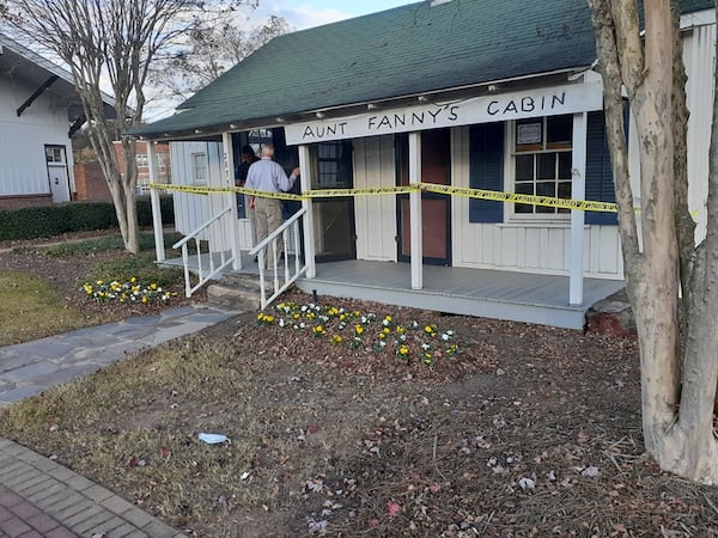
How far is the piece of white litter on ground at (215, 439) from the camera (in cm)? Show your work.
Opposite edges: (198, 438), (229, 440)
Actual size ≈ 21.1 cm
Apparent size = √((229 - 198)² + (440 - 438)²) = 31 px
Focal length ≈ 570 px
Distance = focal length · actual size / apparent size = 570 · 21.1 / 31 = 388.0 cm
